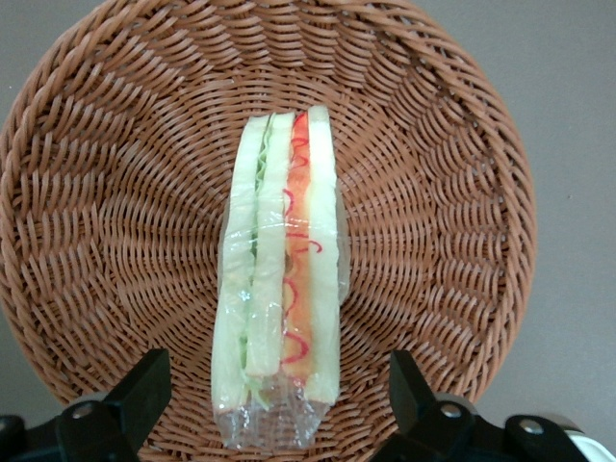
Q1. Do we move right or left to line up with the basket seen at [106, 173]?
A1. left

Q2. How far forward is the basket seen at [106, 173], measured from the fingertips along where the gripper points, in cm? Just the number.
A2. 8.5

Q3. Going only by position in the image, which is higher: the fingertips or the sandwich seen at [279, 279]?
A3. the sandwich seen at [279, 279]

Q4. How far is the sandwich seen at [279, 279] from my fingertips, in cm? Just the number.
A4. 4.0

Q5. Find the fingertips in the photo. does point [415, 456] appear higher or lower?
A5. lower

